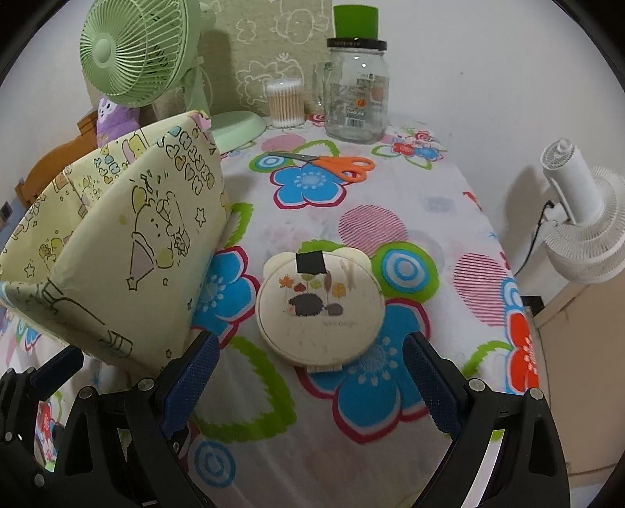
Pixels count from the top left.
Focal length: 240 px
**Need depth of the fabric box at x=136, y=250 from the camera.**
0.09 m

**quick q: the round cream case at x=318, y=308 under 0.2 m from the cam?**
yes

